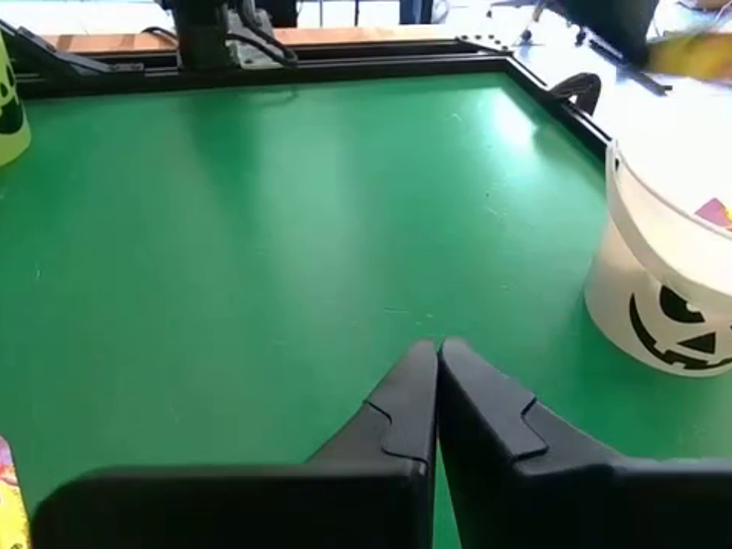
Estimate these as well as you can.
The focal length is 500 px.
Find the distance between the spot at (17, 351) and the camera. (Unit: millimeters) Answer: I'd say 300 millimeters.
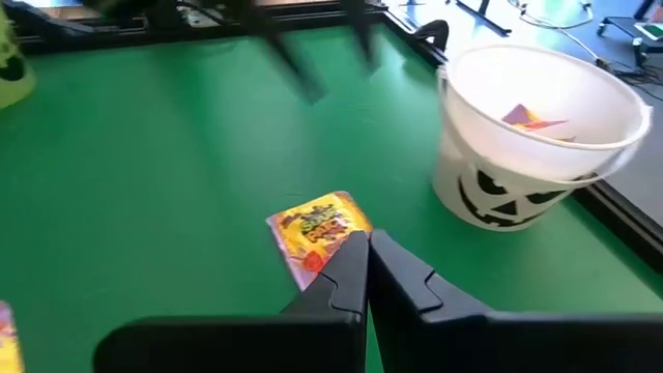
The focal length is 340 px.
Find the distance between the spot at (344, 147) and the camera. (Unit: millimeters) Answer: I'd say 372 millimeters.
